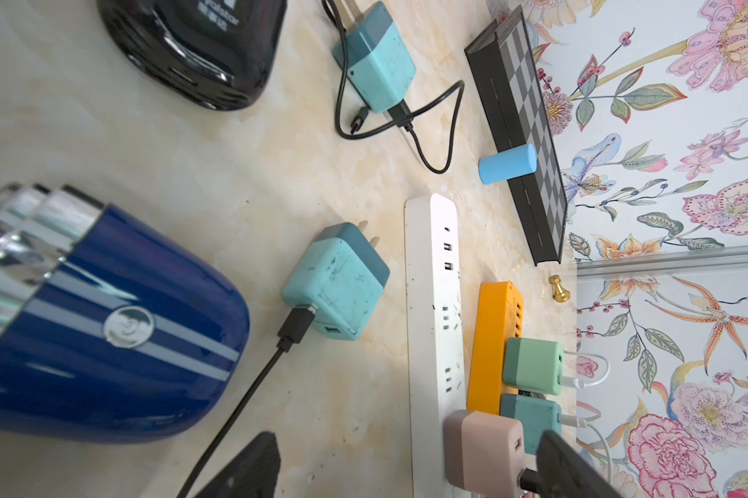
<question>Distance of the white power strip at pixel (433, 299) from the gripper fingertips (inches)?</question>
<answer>Approximately 5.2 inches.</answer>
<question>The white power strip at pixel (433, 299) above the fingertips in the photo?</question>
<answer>Yes.</answer>
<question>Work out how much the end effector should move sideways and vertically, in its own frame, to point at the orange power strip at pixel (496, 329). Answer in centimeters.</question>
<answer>Move the gripper 8.6 centimeters to the right and 9.8 centimeters down.</answer>
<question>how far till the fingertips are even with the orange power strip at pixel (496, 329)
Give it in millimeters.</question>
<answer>Still 190 millimeters.</answer>
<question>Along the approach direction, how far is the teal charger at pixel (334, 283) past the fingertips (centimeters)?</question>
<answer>Roughly 6.8 centimeters.</answer>
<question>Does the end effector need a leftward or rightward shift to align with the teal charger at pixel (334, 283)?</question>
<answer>Pretty sure it's left.</answer>
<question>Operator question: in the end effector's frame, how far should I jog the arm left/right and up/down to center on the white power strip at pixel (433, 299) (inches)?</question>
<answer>The sideways and vertical offset from the gripper's axis to the white power strip at pixel (433, 299) is 0.7 inches to the right and 1.1 inches down.</answer>
